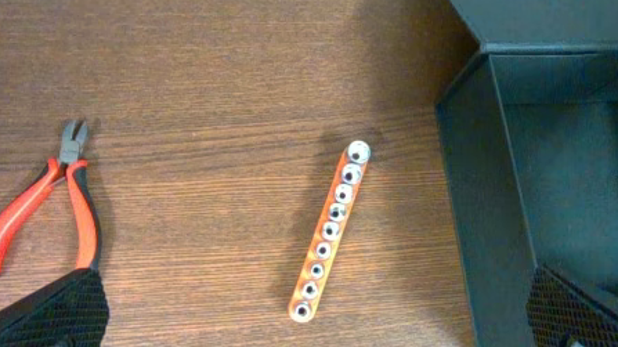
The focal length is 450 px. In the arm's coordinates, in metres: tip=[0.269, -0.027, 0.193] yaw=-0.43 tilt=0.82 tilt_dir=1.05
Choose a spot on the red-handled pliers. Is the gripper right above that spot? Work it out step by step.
Red-handled pliers: pixel (65, 166)
Spot straight below the gripper: (285, 298)
Offset right in the image ≈ -0.143 m
Offset up in the image ≈ 0.077 m
Image right, in the arm's axes = (cos(yaw), sin(yaw)) = (cos(-0.43), sin(-0.43)) = (0.909, -0.417)
Image up, in the arm's axes = (-sin(yaw), cos(yaw)) = (0.417, 0.909)
Move = offset right × image right + offset up × image up = -0.143 × (0.909, -0.417) + 0.077 × (0.417, 0.909) = (-0.098, 0.130) m
New position = tip + move = (0.269, -0.027) + (-0.098, 0.130) = (0.171, 0.103) m
Distance to move = √((-0.098)² + 0.130²) = 0.163 m
Lined up (within 0.02 m)? 0.163 ≥ 0.02, so no
